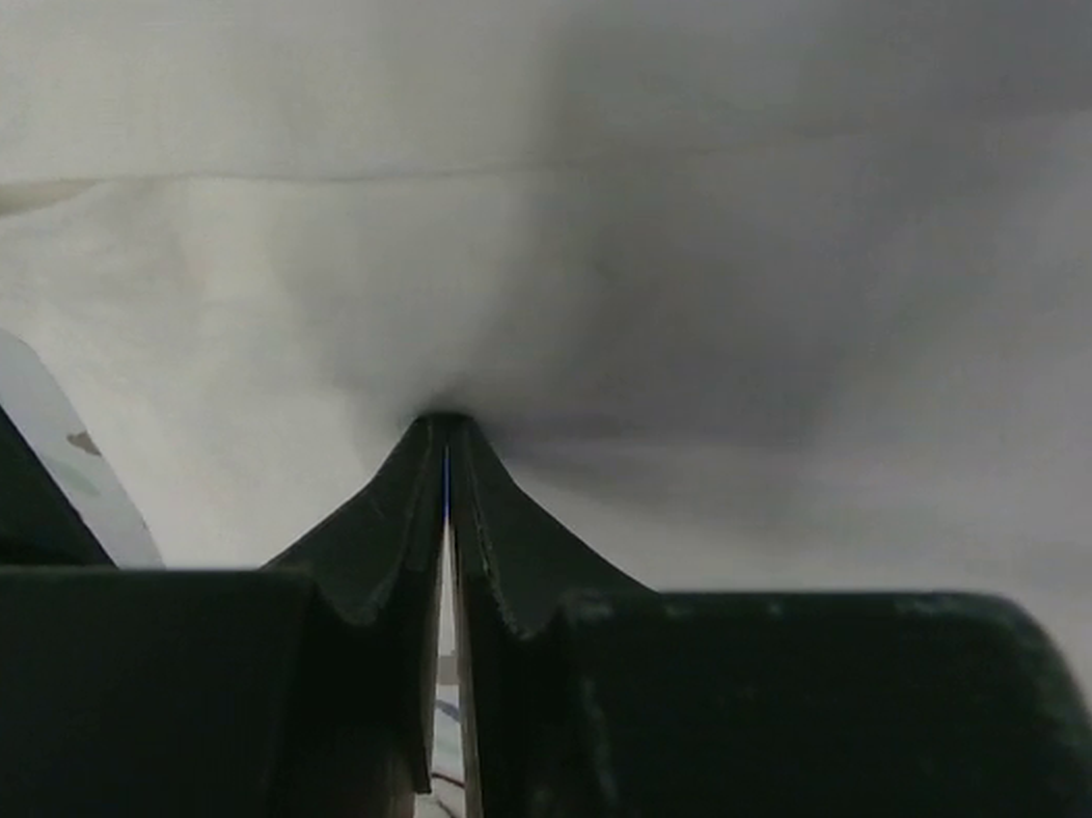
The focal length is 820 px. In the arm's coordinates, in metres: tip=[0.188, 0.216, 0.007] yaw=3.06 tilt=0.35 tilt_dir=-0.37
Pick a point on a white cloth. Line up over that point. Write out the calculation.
White cloth: pixel (663, 150)
Spot straight below the gripper: (445, 431)
Offset right in the image ~ 0.028 m
Offset up in the image ~ 0.064 m
Image right, in the arm's axes = (cos(yaw), sin(yaw)) = (cos(3.06), sin(3.06)) = (-0.997, 0.082)
Image up, in the arm's axes = (-sin(yaw), cos(yaw)) = (-0.082, -0.997)
Move = offset right * image right + offset up * image up = 0.028 * (-0.997, 0.082) + 0.064 * (-0.082, -0.997) = (-0.033, -0.062) m
Goal = tip + move = (0.188, 0.216) + (-0.033, -0.062) = (0.155, 0.154) m
Distance to move = sqrt((-0.033)**2 + (-0.062)**2) = 0.070 m
Lined up already (within 0.02 m)? 0.070 >= 0.02, so no
